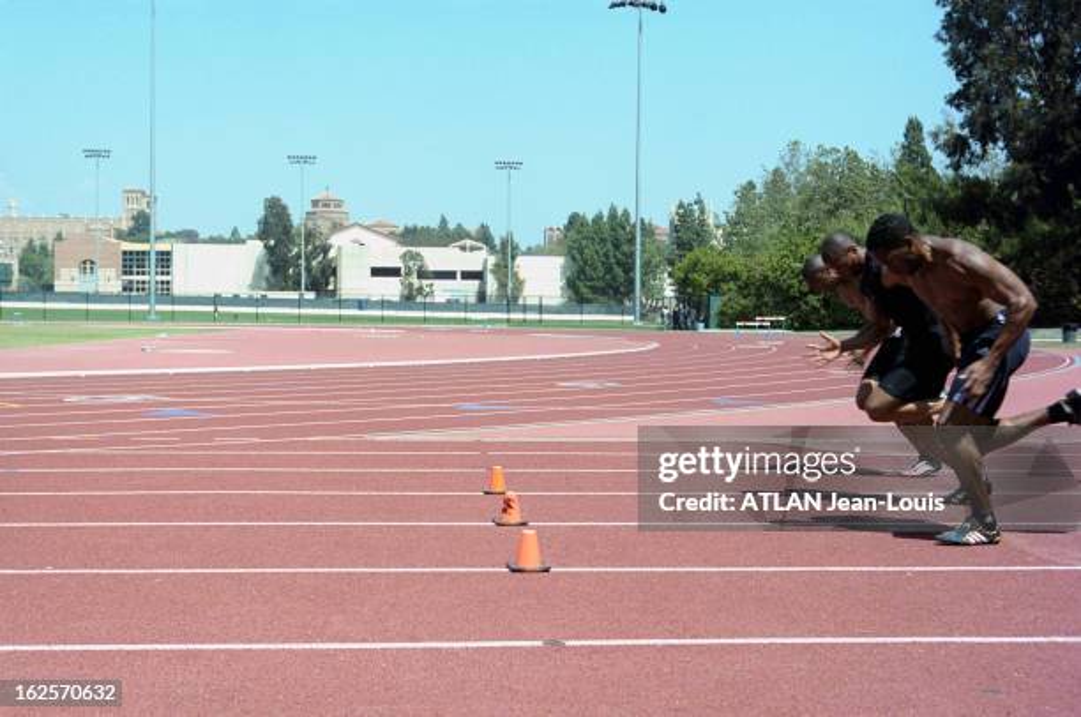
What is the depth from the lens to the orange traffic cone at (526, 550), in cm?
742.2
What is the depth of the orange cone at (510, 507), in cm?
896.1
